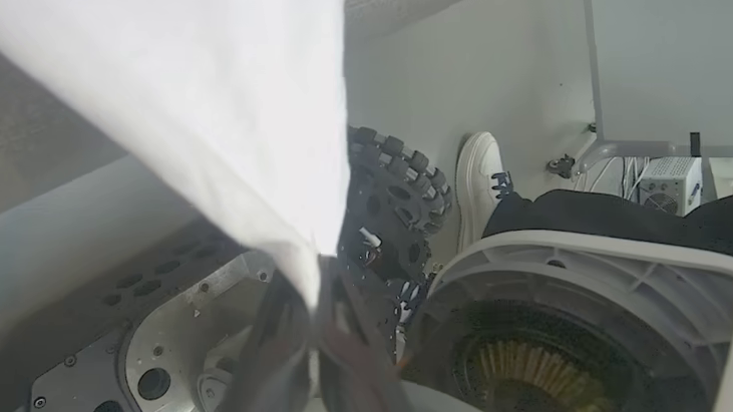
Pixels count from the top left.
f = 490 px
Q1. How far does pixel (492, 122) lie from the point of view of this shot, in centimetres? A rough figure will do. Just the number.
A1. 98

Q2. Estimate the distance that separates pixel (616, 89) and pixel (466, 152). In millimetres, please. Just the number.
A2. 476

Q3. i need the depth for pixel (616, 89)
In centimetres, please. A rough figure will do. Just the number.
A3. 114

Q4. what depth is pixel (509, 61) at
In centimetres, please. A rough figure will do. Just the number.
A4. 98

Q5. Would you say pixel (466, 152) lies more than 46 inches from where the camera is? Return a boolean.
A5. false

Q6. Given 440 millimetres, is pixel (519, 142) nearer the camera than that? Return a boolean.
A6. false

